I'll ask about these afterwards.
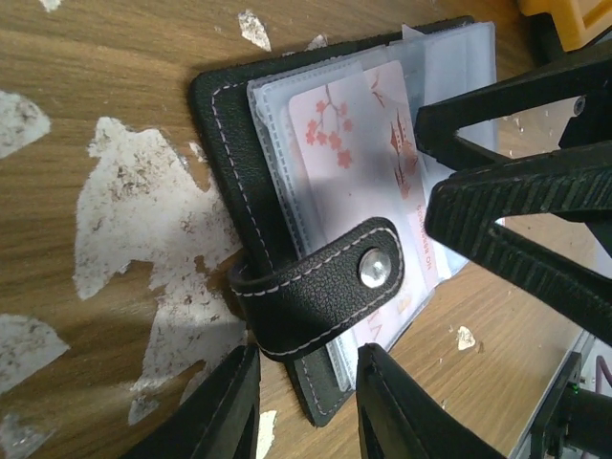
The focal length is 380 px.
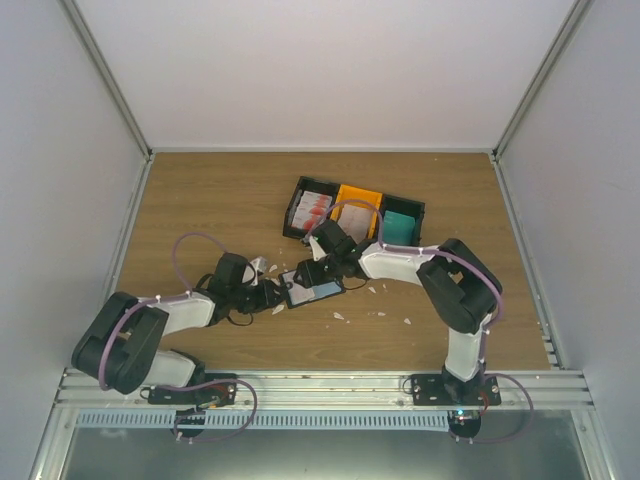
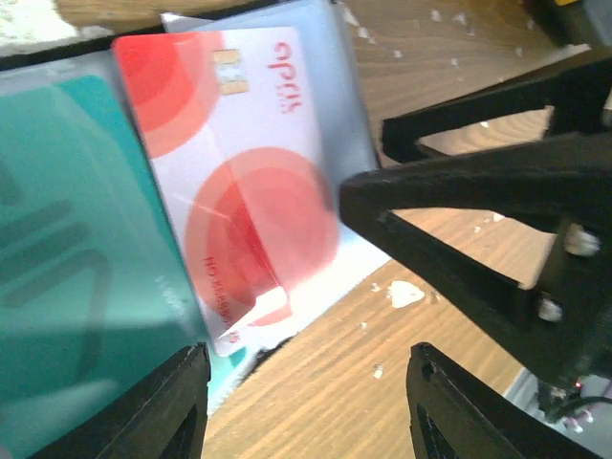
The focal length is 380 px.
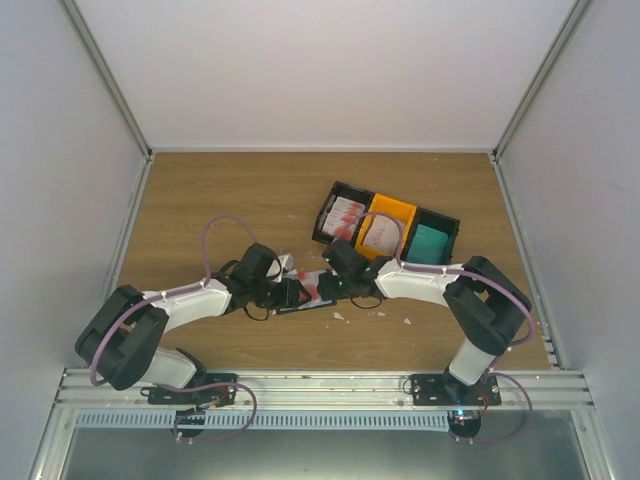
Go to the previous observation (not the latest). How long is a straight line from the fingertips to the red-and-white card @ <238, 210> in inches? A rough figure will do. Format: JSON {"estimate_in": 2}
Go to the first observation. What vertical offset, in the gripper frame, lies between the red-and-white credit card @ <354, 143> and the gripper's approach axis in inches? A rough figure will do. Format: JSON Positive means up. {"up_in": 2}
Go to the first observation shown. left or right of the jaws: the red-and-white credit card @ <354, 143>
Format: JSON {"estimate": "right"}
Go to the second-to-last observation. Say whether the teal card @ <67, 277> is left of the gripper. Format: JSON {"estimate": true}
